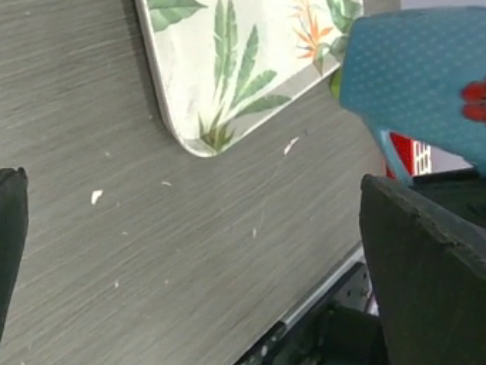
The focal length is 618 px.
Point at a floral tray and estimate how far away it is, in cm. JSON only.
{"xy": [227, 33], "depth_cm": 47.1}
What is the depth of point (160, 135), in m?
0.425
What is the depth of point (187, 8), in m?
0.434
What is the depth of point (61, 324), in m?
0.365
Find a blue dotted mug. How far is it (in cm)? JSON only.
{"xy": [460, 86], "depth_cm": 29.1}
